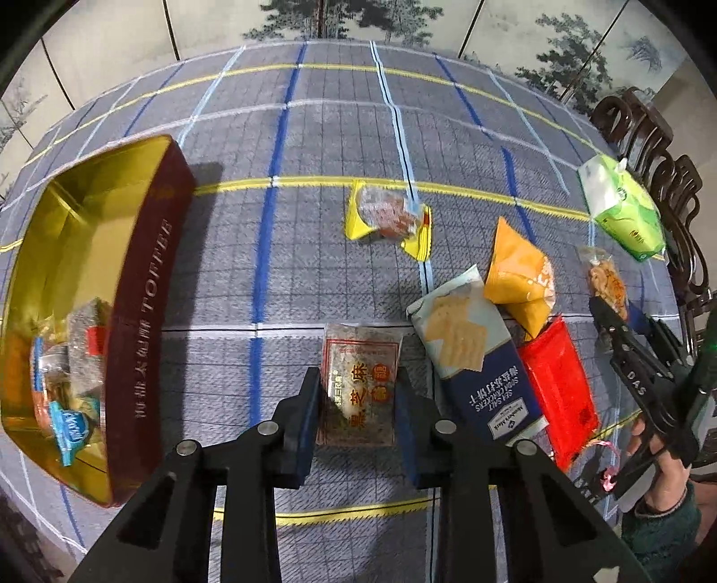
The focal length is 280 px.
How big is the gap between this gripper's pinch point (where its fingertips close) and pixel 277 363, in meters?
0.047

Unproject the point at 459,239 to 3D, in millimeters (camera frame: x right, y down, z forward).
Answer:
(73, -47, 185)

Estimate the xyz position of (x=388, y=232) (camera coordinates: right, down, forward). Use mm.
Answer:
(19, -44, 165)

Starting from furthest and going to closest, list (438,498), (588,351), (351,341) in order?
(588,351)
(438,498)
(351,341)

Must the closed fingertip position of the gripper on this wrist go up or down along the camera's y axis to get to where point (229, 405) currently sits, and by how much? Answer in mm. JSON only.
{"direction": "down", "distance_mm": 21}

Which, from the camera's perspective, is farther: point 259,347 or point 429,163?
point 429,163

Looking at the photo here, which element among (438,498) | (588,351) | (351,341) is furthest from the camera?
(588,351)

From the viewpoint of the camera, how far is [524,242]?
156 mm

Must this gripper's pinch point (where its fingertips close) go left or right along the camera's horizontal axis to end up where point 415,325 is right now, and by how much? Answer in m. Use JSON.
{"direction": "right", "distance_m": 0.033}

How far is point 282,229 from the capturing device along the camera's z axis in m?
0.170

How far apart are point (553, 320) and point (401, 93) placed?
275mm

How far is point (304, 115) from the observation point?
208 mm

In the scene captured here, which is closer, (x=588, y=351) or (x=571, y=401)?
(x=571, y=401)

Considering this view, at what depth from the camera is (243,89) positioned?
0.220 meters

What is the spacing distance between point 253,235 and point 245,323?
59 millimetres

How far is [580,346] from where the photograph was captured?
17.3 cm

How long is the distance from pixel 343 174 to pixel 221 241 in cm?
10.0

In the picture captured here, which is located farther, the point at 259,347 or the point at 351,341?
the point at 259,347

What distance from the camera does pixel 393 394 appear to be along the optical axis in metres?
0.104

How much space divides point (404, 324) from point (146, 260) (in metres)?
0.158

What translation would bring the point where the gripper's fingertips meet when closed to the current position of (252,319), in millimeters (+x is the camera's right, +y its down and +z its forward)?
(-60, -26, 21)

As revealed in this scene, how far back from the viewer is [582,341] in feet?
0.572

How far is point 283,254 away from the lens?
0.165 metres

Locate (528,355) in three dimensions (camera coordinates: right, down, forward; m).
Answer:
(0.112, 0.034, 0.155)

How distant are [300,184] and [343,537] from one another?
233 millimetres

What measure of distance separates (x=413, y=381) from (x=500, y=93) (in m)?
0.436

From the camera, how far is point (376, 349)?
0.356 feet
